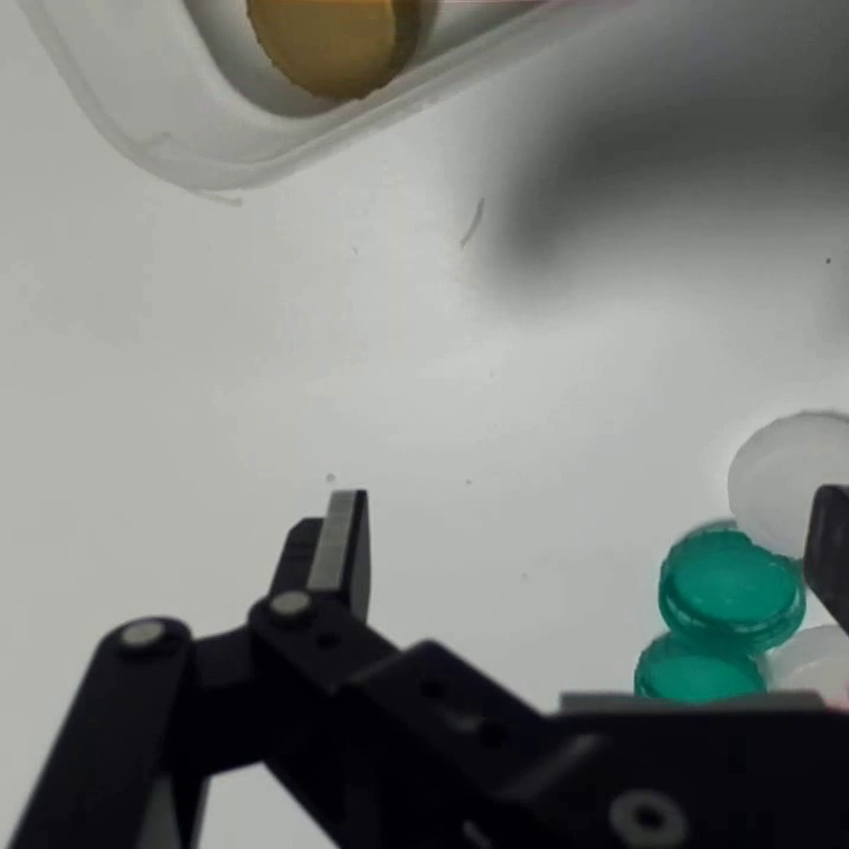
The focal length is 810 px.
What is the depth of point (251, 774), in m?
0.349
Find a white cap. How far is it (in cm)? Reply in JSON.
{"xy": [808, 452], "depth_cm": 21.2}
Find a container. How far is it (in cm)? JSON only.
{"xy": [185, 96], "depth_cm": 19.3}
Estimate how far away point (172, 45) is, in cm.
19.7
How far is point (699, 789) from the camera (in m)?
0.078
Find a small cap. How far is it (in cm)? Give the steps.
Position in the image: (688, 670)
Endpoints: (638, 663), (763, 679)
Apparent span = √((763 - 638)² + (679 - 663)²) = 126 px
Real span ≈ 3.7 cm
Depth = focal length · real span / apparent span = 810 · 3.7 / 126 = 23.8 cm
